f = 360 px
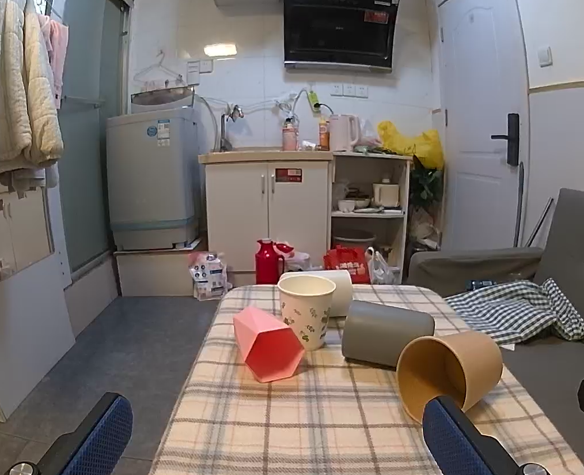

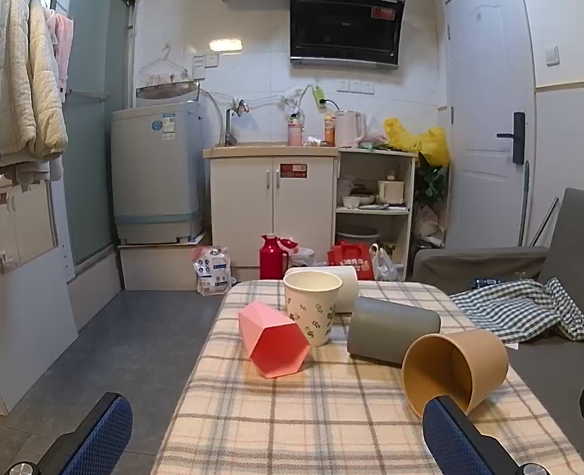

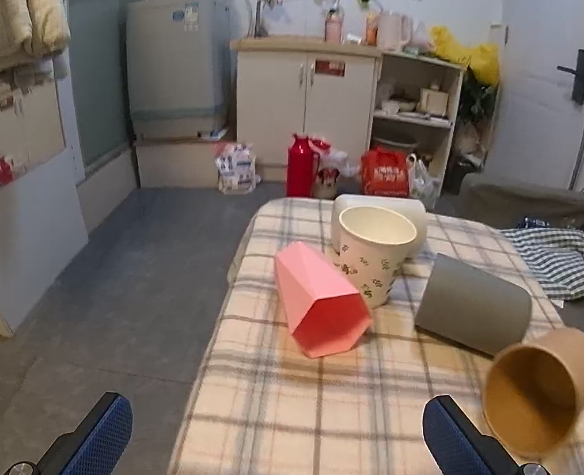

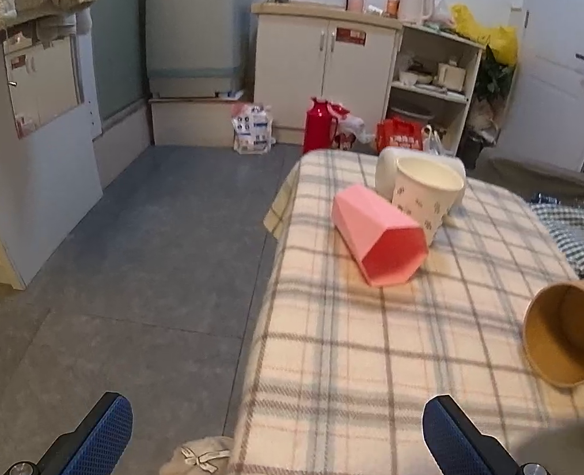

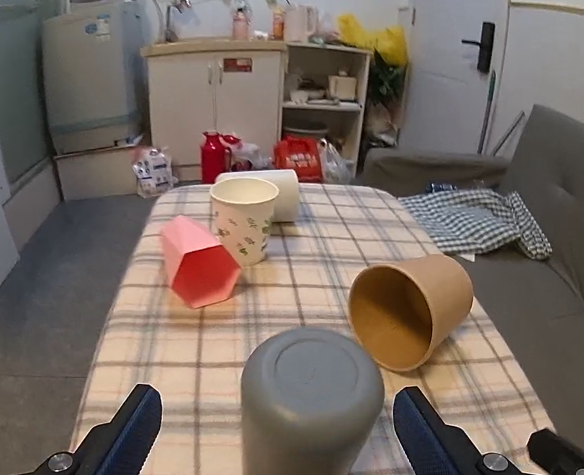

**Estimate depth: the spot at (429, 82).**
approximately 176.5 centimeters

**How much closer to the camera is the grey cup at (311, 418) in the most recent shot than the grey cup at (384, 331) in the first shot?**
24.6 centimeters

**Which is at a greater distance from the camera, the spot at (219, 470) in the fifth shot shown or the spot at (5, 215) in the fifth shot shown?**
the spot at (5, 215) in the fifth shot shown

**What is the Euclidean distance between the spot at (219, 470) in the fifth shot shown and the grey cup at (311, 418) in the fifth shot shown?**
approximately 10.9 centimeters

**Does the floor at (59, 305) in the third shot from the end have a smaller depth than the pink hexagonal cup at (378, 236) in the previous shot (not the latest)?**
no

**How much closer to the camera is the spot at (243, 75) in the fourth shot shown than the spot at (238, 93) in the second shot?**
42.4 centimeters

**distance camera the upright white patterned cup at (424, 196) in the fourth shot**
approximately 32.0 centimeters

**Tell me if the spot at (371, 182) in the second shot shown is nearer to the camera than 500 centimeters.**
yes

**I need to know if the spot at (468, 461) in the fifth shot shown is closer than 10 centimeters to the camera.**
yes

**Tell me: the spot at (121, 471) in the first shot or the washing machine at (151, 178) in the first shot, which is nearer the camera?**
the spot at (121, 471) in the first shot

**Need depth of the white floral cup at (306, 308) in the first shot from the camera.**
approximately 41.2 centimeters

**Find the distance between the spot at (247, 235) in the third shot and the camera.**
approximately 45.6 centimeters

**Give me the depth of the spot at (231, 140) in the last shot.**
approximately 159.3 centimeters

